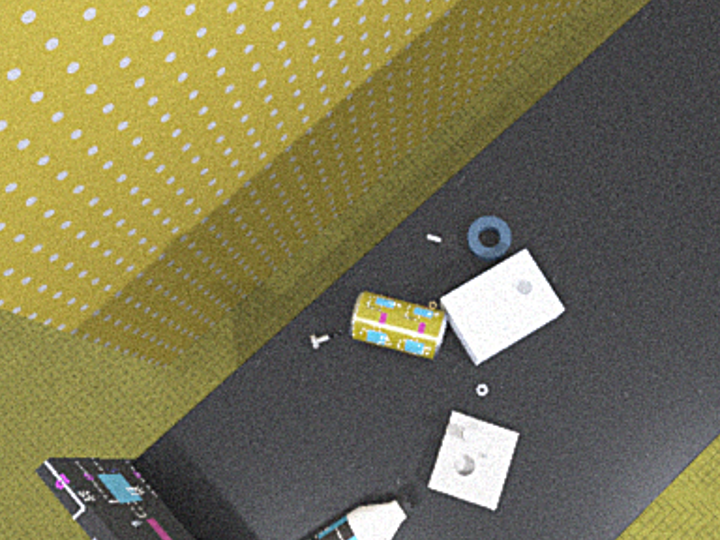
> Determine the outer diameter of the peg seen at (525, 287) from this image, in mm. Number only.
21
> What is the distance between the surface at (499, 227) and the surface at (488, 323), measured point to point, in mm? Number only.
148
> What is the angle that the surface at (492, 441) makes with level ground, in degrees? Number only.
0
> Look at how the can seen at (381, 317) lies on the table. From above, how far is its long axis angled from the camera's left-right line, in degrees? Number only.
16
